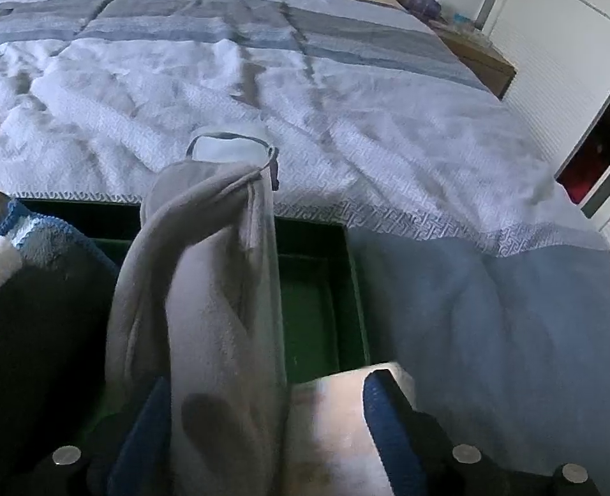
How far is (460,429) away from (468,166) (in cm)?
27.5

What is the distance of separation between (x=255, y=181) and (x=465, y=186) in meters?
0.250

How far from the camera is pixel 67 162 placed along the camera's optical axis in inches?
10.05

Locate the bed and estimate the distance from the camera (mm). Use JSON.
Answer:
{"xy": [196, 64], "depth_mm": 400}

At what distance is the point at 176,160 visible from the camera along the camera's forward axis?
0.929 ft

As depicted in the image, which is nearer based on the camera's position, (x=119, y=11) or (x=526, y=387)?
(x=526, y=387)

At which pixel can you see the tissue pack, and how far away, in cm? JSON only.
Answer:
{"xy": [342, 466], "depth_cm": 12.6}

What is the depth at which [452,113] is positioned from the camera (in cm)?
46.6

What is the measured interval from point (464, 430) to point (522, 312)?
0.122 metres

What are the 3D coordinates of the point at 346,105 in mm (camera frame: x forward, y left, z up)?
(411, -47, 154)

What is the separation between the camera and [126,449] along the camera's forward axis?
7.2cm

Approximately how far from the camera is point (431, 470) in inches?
2.78

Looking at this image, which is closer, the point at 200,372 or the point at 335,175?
the point at 200,372

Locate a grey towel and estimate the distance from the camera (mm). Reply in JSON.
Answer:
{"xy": [215, 319], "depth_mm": 144}

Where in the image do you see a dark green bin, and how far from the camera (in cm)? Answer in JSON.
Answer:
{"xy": [327, 287], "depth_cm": 24.3}

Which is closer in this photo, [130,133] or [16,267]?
[16,267]

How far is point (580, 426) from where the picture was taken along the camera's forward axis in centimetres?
22.4

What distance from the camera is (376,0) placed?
876 mm

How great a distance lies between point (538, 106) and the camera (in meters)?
1.218

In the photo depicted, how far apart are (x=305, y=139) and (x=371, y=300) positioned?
0.171 m

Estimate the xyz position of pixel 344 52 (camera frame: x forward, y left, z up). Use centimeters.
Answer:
(53.0, -6.2, 28.5)
